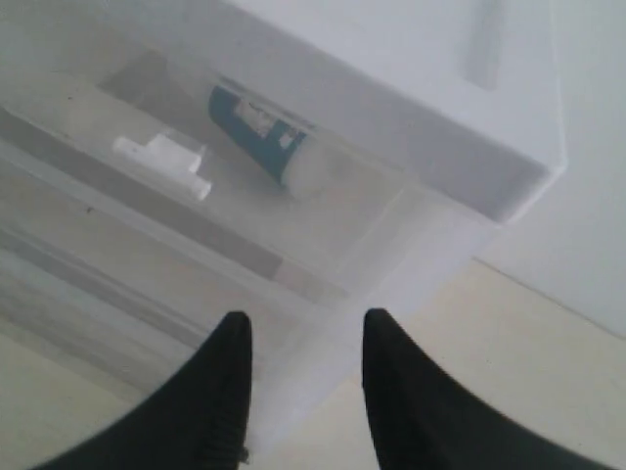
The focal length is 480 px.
point (69, 258) camera range = 21.3 cm.
farther of point (146, 198) and point (570, 199) = Point (570, 199).
lens-to-point (256, 117) distance = 16.0 cm.
farther item, point (116, 78) vs point (295, 55) = Point (116, 78).
